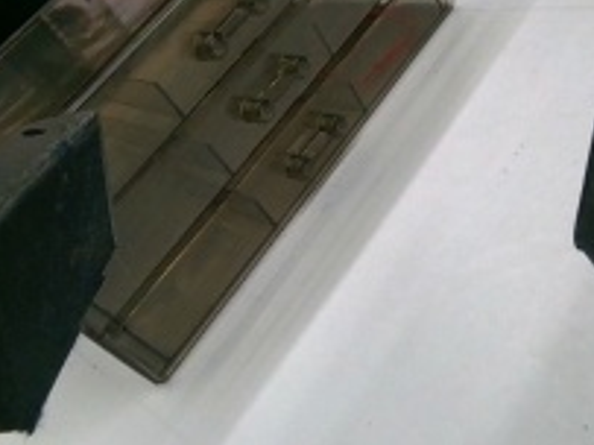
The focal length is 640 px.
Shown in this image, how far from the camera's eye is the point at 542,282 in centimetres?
20.2

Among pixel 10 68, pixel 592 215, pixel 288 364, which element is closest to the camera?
pixel 592 215

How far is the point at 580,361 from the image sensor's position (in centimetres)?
18.1

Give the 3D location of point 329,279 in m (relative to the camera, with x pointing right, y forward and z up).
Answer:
(0.013, 0.248, -0.022)

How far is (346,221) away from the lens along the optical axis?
10.32 inches

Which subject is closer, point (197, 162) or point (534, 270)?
point (534, 270)

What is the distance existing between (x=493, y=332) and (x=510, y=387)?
19 mm

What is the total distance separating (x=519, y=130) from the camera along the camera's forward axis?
0.247 meters

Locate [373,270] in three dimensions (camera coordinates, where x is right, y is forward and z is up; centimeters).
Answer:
(2.9, 23.9, -1.8)

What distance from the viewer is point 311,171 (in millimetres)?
281

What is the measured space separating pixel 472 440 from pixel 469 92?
15.2 centimetres

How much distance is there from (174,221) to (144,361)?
0.056 m

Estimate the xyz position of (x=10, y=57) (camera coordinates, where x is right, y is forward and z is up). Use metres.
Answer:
(-0.136, 0.300, 0.079)

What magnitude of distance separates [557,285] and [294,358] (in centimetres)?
9.4

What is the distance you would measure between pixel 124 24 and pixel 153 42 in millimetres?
119

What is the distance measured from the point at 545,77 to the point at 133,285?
18.5cm

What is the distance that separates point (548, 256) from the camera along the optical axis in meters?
0.207

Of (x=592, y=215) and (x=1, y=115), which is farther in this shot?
(x=1, y=115)

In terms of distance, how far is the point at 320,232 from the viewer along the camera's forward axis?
266mm

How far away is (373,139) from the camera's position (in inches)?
11.27

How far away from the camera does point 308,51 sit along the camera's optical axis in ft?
0.877

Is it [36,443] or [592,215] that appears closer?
[592,215]

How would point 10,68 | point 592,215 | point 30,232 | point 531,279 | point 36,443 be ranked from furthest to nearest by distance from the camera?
point 10,68
point 36,443
point 531,279
point 592,215
point 30,232
